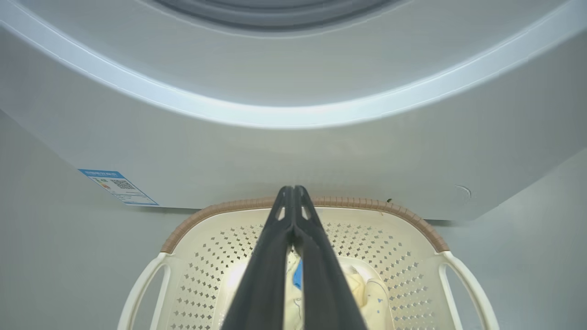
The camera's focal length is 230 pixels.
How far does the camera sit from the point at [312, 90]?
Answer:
From where the picture was taken, the point at [312, 90] is about 18.8 centimeters away.
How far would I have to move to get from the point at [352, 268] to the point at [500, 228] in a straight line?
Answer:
Measured in 3D, the distance from the point at [352, 268] to the point at [500, 228] is 27.4 centimeters.
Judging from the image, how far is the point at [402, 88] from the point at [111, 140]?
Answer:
The 3D distance between the point at [402, 88] and the point at [111, 140] comes to 28.8 centimeters.
